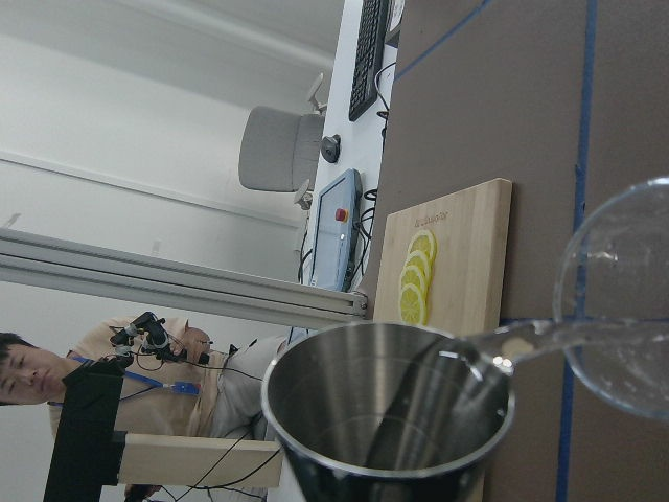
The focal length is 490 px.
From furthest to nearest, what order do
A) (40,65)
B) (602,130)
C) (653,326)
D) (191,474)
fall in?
(40,65) → (191,474) → (602,130) → (653,326)

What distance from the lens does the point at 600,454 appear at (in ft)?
1.123

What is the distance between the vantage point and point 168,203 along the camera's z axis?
2.564 meters

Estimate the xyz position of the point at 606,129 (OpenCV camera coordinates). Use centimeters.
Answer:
(22.0, -10.1, 39.2)

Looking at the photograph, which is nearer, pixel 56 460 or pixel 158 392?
pixel 56 460

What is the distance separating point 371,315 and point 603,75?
417 millimetres

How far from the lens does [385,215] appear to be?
0.745m

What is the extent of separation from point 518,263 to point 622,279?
0.313 m

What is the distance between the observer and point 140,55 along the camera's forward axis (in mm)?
2603

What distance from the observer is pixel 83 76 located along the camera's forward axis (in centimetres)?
248.1

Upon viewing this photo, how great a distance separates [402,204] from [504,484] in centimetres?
39.2

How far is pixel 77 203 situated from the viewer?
2.405 meters

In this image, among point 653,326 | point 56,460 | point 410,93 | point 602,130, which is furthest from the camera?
point 56,460

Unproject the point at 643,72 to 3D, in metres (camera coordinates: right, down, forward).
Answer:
(0.237, -0.139, 0.371)

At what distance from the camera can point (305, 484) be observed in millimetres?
168

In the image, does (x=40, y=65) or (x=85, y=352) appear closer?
(x=85, y=352)

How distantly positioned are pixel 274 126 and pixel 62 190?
1092 mm

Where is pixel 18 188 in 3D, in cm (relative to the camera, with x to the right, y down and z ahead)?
(-151.4, -31.1, 231.6)

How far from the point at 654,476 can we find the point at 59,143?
2706mm

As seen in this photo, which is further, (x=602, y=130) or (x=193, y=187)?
(x=193, y=187)

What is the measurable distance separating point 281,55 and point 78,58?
3.398 ft

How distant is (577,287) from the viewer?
155mm

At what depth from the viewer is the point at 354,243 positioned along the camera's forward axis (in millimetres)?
1082
